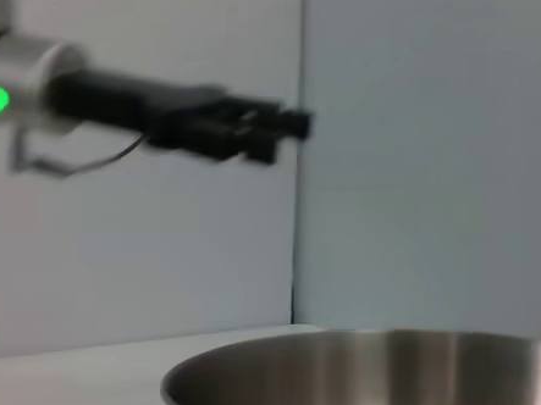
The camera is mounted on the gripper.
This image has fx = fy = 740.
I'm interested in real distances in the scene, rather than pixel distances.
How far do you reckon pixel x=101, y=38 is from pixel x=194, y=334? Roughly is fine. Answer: around 0.38m
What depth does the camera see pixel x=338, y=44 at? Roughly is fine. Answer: around 0.96m
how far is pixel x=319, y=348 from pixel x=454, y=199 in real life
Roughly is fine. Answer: around 0.41m
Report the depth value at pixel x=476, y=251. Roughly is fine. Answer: around 0.77m
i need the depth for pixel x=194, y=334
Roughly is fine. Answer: around 0.95m
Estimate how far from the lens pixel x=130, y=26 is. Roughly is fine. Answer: around 0.89m
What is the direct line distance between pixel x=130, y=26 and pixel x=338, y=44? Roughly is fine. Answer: around 0.26m
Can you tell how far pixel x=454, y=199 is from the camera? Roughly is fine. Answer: around 0.80m
